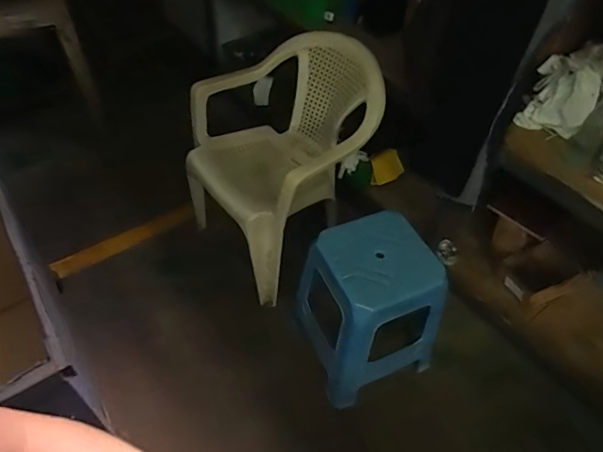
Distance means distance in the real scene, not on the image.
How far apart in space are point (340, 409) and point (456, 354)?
396mm

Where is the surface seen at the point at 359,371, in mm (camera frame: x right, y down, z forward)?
(166, 412, 1299)

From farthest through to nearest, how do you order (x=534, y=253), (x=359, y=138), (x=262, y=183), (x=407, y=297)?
1. (x=262, y=183)
2. (x=534, y=253)
3. (x=359, y=138)
4. (x=407, y=297)

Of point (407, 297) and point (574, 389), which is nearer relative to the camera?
point (407, 297)

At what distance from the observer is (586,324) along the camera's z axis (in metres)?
1.290

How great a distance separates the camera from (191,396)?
4.504 ft

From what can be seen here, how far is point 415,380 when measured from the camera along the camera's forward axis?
1.369 metres

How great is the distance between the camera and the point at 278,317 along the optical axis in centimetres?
144.0

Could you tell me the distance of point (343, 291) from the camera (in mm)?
1074

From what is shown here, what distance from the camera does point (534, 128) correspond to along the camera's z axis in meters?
1.153

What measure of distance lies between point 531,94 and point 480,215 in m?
0.397

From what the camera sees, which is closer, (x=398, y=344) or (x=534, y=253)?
(x=398, y=344)

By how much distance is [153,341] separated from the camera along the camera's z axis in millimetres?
1441

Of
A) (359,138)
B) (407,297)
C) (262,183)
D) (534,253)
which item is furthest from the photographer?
(262,183)

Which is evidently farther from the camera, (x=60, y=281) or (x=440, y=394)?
(x=60, y=281)

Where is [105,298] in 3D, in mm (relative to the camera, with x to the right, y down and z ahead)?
(-638, 235, 1495)

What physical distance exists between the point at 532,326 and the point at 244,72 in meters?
1.187

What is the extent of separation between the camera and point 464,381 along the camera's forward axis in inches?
52.96

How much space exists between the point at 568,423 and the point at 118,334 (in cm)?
132.9

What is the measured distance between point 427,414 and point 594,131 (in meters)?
0.877

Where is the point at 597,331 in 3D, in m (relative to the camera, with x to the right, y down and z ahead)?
(0.837, 0.297, 1.278)

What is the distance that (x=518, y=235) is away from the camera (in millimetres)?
1405

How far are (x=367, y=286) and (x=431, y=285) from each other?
0.158 metres
